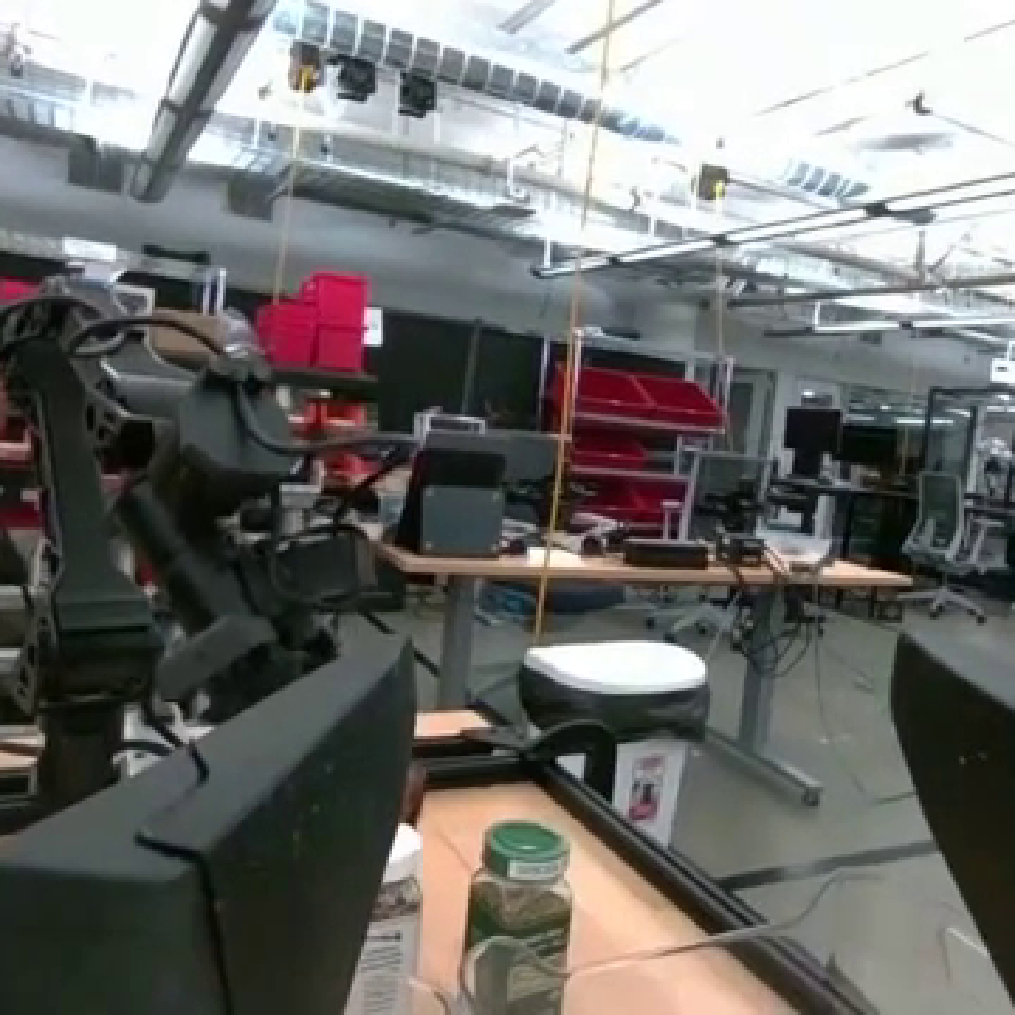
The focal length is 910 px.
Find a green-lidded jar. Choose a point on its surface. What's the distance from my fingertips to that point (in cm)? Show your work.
Where the fingertips would meet: pixel (651, 667), depth ≈ 10.9 cm
Green-lidded jar: pixel (517, 886), depth ≈ 45.5 cm
Forward = object depth - fingertip depth = 45.5 - 10.9 = 34.6 cm
Right of the fingertips ≈ -3.3 cm
Down from the fingertips ≈ 16.9 cm
Distance = sqrt(forward^2 + right^2 + down^2) = sqrt(34.6^2 + (-3.3)^2 + 16.9^2) = 38.6 cm
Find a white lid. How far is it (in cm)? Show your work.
Location: (604, 666)
Edge pixels: (528, 668), (703, 668)
Size in the image = 703 - 528 = 175 px
Physical size ≈ 43.4 cm
Distance from the camera = focal length * physical size / size in the image = 910 * 43.4 / 175 = 225.7 cm
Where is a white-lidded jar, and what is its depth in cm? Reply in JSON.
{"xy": [393, 940], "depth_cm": 44.1}
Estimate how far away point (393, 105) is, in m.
4.673
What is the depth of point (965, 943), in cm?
220.6
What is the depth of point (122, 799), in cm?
6.6
